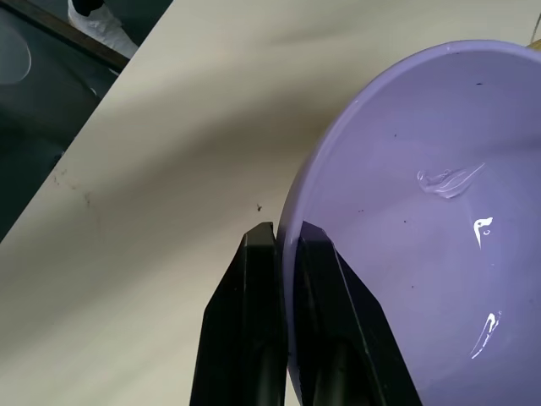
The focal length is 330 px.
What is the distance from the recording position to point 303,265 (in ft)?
0.236

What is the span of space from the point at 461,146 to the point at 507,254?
0.056 meters

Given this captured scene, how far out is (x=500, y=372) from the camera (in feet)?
0.449

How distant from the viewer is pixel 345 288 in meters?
0.067

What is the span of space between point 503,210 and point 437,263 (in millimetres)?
39

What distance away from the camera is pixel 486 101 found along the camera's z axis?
0.112 metres

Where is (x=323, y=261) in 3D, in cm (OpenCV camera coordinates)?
(1.2, 1.3, 7.2)

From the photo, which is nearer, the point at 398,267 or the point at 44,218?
the point at 398,267

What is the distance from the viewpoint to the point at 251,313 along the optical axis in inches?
2.44

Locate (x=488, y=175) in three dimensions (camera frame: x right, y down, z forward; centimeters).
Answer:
(9.4, -1.2, 14.0)

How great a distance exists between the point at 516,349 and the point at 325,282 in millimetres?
126

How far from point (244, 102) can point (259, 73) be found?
0.104 feet

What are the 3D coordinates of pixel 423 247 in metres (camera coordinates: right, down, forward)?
(0.066, 0.019, 0.139)

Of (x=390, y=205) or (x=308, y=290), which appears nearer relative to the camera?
(x=308, y=290)

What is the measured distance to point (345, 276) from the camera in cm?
7.0

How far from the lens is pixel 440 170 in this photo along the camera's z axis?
0.442 ft

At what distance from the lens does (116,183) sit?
0.241 metres

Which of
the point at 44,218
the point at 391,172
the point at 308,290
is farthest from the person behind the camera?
the point at 44,218

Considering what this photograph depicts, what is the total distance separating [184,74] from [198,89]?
1.6cm

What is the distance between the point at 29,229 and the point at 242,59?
20.8 centimetres

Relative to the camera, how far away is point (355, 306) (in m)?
0.065

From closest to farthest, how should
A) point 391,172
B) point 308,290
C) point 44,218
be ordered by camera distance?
point 308,290, point 391,172, point 44,218

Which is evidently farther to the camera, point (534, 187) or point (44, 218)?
point (44, 218)
